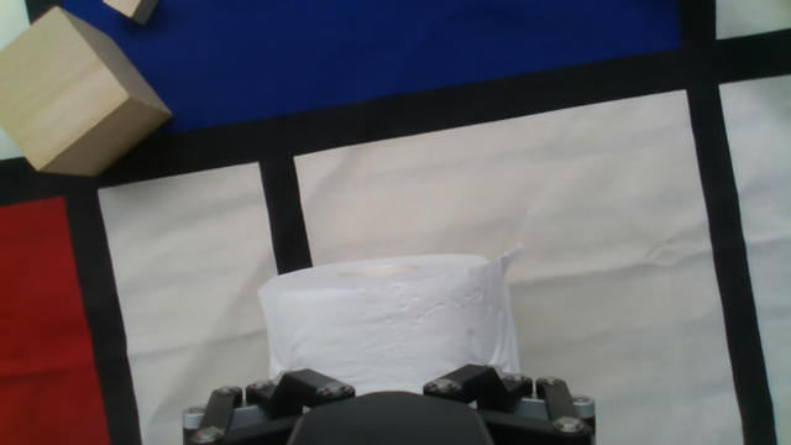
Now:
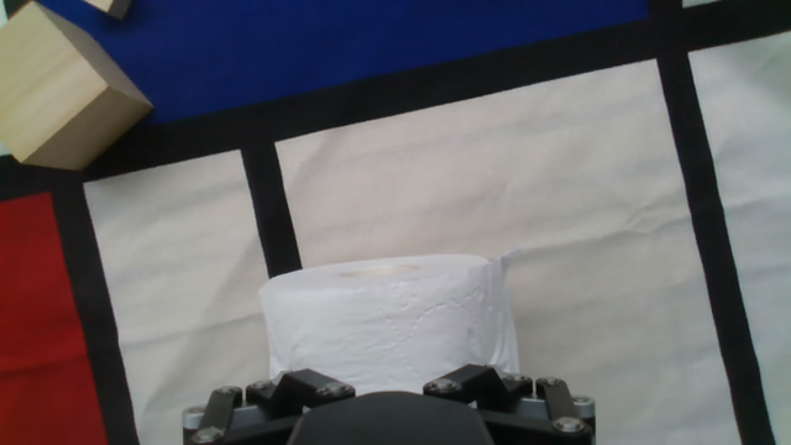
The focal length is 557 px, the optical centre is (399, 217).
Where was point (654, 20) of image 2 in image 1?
[686, 50]
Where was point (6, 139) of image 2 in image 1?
[25, 145]
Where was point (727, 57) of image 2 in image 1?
[759, 91]
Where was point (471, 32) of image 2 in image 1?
[499, 54]
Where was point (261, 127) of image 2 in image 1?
[280, 141]
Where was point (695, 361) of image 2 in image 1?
[708, 398]
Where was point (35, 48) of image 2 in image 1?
[56, 54]
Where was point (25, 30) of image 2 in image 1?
[48, 36]
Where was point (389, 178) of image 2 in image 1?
[408, 198]
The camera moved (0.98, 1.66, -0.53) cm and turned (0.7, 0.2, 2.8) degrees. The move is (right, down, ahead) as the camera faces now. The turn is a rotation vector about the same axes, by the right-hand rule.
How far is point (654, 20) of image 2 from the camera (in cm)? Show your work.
Match in image 1: (686, 50)
Lens distortion: small
Without the rotation = (686, 50) rotated by (-0.7, -0.2, -2.8) degrees = (674, 44)
Disparity in y = 44 - 20 = 24 px
Pixels from centre = 44 - 217 = -173 px
Depth = (focal length * move down - pixels from centre * move ahead) / disparity = (557 * 1.66 - (-173) * (-0.53)) / 24 = (924.62 - 91.69) / 24 = 832.93 / 24 = 34.7 cm
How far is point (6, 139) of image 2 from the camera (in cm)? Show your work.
Match in image 1: (25, 145)
Lens distortion: small
Without the rotation = (25, 145) rotated by (-0.7, -0.2, -2.8) degrees = (20, 170)
Disparity in y = 170 - 139 = 31 px
Pixels from centre = 170 - 217 = -47 px
Depth = (focal length * move down - pixels from centre * move ahead) / disparity = (557 * 1.66 - (-47) * (-0.53)) / 31 = (924.62 - 24.91) / 31 = 899.71 / 31 = 29.0 cm
